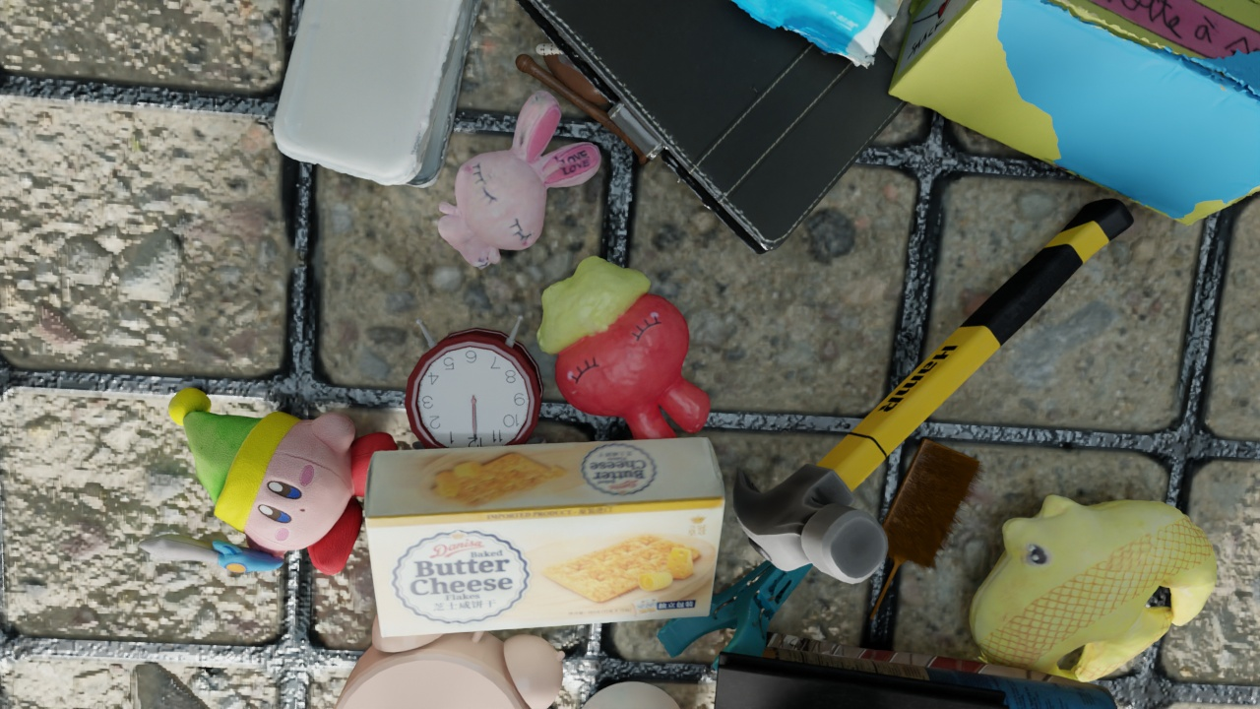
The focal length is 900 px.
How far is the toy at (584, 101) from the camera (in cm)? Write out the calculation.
Edges: (517, 56), (651, 159)
Physical span across the line of sight ≈ 10.2 cm
Span in the image = √((651 - 517)² + (159 - 56)²) = 169 px
Distance from the camera = focal length · physical span / span in the image = 900 · 10.2 / 169 = 54.3 cm
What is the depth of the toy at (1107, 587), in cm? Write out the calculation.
Edges: (977, 589), (1214, 587)
Physical span across the line of sight ≈ 15.9 cm
Span in the image = √((1214 - 977)² + (589 - 587)²) = 237 px
Distance from the camera = focal length · physical span / span in the image = 900 · 15.9 / 237 = 60.4 cm
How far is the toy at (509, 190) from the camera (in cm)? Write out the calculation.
Edges: (560, 113), (440, 235)
Physical span across the line of sight ≈ 10.5 cm
Span in the image = √((560 - 440)² + (235 - 113)²) = 171 px
Distance from the camera = focal length · physical span / span in the image = 900 · 10.5 / 171 = 55.3 cm
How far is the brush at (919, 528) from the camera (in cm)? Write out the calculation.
Edges: (953, 449), (872, 618)
Physical span across the line of sight ≈ 12.7 cm
Span in the image = √((953 - 872)² + (618 - 449)²) = 187 px
Distance from the camera = focal length · physical span / span in the image = 900 · 12.7 / 187 = 61.1 cm
